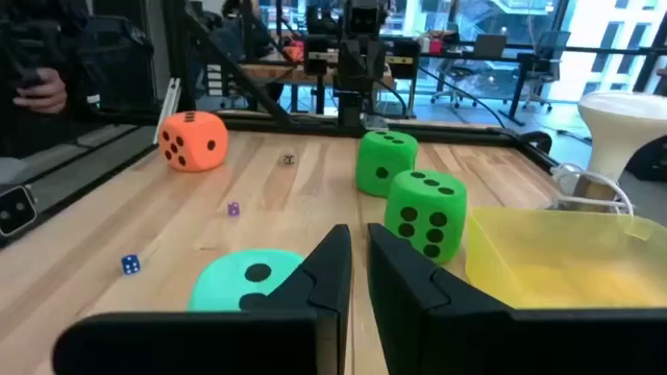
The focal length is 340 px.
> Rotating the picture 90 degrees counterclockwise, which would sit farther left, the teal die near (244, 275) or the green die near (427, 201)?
The green die.
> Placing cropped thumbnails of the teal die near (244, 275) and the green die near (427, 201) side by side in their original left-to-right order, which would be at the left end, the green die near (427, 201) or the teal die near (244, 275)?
The teal die.
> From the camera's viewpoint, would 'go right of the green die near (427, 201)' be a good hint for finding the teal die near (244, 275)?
No.
